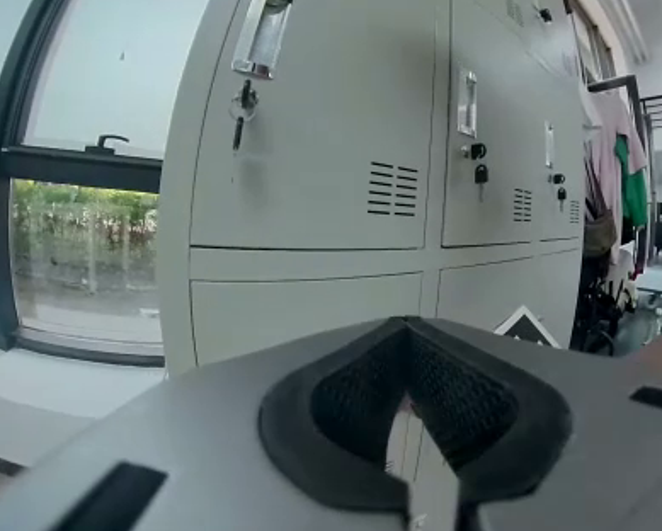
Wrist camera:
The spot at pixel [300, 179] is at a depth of 25.2cm.
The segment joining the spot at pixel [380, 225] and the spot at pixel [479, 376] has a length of 23.8cm.
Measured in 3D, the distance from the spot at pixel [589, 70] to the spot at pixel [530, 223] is 418.4cm.
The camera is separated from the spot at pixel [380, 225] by 29.3cm.
